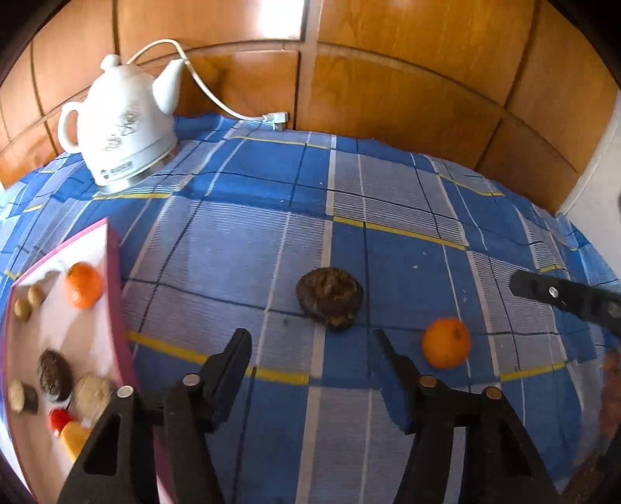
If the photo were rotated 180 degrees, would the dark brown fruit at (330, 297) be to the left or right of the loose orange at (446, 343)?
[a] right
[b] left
[a]
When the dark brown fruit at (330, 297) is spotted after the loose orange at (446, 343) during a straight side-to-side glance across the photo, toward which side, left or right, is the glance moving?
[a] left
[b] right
[a]
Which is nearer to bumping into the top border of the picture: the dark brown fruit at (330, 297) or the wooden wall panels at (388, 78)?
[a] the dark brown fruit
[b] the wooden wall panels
[b]
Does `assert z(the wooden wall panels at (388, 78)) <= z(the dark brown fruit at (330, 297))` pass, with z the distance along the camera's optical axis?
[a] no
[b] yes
[a]
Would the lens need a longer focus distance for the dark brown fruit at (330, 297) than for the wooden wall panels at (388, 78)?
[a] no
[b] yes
[a]
